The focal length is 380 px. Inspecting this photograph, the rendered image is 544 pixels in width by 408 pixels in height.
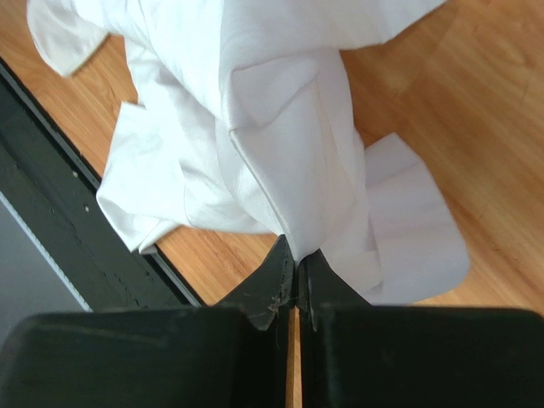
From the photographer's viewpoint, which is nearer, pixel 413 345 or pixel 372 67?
pixel 413 345

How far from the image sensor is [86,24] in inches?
16.84

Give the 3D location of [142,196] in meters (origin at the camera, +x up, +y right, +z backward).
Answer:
(0.008, -0.134, -0.404)

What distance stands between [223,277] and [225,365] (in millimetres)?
372

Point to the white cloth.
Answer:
(281, 154)

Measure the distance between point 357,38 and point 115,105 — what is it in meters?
0.28

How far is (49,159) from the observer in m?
0.49

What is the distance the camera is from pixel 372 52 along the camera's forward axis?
0.994 feet

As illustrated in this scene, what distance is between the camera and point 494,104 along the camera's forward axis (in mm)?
269

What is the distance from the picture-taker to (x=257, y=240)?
37.5cm

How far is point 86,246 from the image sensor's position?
478 millimetres

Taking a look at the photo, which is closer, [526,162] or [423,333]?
[423,333]

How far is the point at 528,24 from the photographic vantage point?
0.25m

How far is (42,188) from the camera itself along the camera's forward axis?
499mm

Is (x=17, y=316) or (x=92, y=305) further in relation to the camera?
(x=17, y=316)

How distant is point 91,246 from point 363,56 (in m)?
0.38

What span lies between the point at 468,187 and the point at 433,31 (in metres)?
0.12

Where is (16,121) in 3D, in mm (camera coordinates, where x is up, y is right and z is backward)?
(105, -324, -503)
